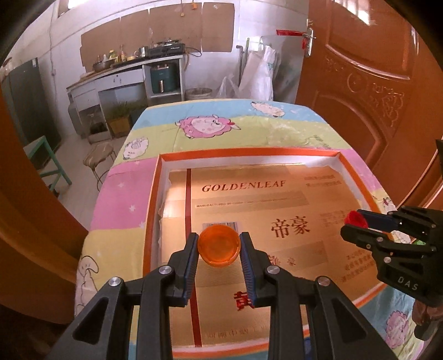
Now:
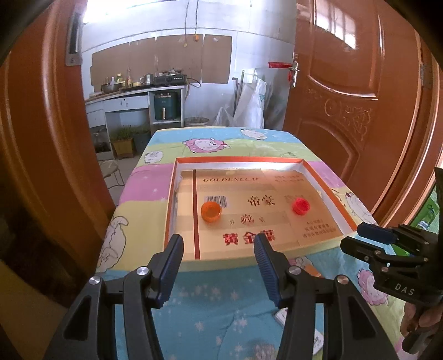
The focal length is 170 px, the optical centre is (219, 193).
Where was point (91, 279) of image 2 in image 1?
on the gripper
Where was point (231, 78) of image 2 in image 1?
[235, 46]
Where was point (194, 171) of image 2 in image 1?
[188, 171]
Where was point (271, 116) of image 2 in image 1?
[280, 86]
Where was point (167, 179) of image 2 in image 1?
[148, 190]
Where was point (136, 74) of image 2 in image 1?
[130, 48]
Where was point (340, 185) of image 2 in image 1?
[376, 187]
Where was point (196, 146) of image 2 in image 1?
[193, 128]
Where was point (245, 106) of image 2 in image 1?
[251, 75]
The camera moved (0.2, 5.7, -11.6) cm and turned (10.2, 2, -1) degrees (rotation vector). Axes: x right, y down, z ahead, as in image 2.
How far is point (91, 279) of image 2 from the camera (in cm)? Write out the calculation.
Same point in image 1: it moves with the camera, so can't triangulate
Depth by eye ≈ 6.1 cm
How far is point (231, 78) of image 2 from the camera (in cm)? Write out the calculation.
Same point in image 1: (235, 46)
Lens distortion: too large to triangulate
Depth by eye ≈ 174.3 cm
